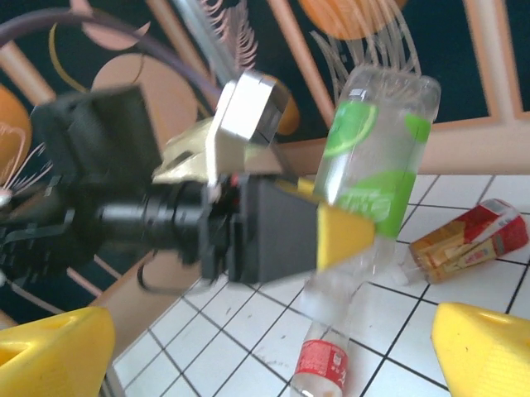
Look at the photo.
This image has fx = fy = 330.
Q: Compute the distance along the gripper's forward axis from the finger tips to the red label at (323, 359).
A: 203mm
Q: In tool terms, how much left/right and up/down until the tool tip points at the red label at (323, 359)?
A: 69mm to the right, then 279mm down
